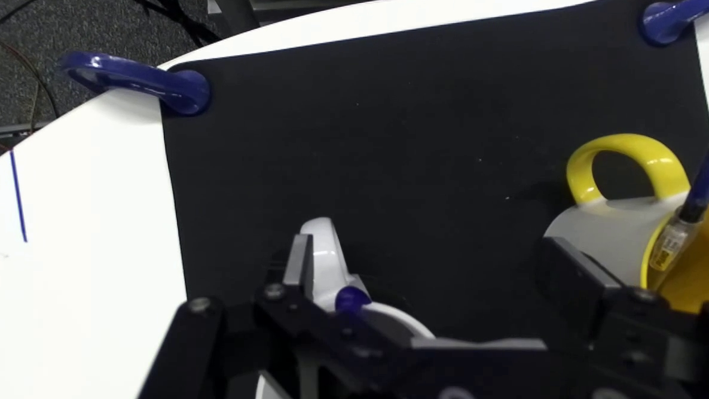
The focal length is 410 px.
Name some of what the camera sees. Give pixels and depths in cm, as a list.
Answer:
- black mat (414, 163): 28.0 cm
- pen (705, 178): 15.8 cm

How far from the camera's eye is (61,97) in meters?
0.994

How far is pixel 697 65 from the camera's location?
0.946 ft

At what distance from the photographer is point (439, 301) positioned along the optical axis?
27.6 cm

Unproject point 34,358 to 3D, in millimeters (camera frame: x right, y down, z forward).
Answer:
(-213, 106, 267)

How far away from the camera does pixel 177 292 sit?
271mm

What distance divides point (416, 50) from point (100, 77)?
0.690 feet

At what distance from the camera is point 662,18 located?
0.281 metres

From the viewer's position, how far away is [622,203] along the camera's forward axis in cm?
23.6

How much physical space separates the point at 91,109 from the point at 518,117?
29.2cm

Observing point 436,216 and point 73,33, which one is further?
point 73,33

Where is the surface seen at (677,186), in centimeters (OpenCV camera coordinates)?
(15.1, -0.6, 19.6)

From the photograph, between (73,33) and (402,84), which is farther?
(73,33)

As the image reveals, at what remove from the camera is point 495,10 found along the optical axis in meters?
0.287

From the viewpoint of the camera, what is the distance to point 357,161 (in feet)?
0.914

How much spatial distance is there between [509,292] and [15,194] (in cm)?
34.0

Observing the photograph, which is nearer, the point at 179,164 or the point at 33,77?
the point at 179,164

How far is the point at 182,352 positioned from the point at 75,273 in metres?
0.236
